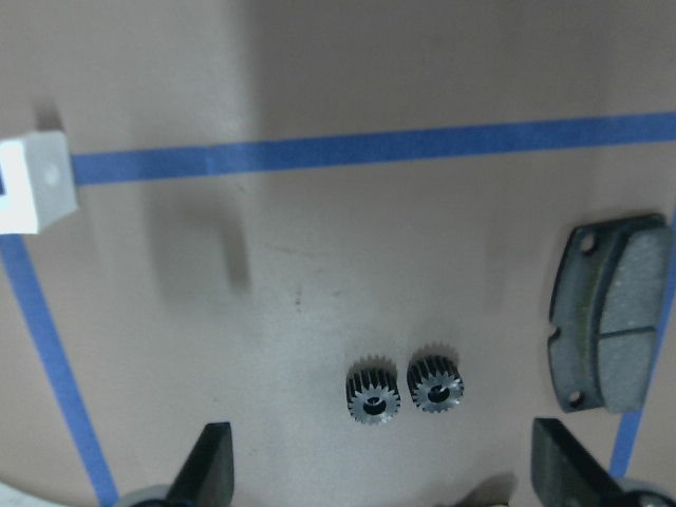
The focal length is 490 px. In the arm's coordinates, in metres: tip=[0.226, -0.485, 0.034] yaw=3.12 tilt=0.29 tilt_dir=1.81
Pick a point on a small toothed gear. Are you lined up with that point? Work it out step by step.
Small toothed gear: at (435, 382)
Where the gripper would land: (362, 355)
Offset right in the image ~ 0.027 m
Offset up in the image ~ -0.008 m
Image right, in the arm's axes = (cos(yaw), sin(yaw)) = (cos(3.12), sin(3.12)) = (-1.000, 0.022)
Image up, in the arm's axes = (-sin(yaw), cos(yaw)) = (-0.022, -1.000)
Move = offset right * image right + offset up * image up = 0.027 * (-1.000, 0.022) + (-0.008) * (-0.022, -1.000) = (-0.027, 0.009) m
Target = tip + move = (0.226, -0.485) + (-0.027, 0.009) = (0.199, -0.476) m
Length of the move = sqrt((-0.027)**2 + 0.009**2) = 0.028 m
Lined up (within 0.02 m)? 0.028 >= 0.02, so no
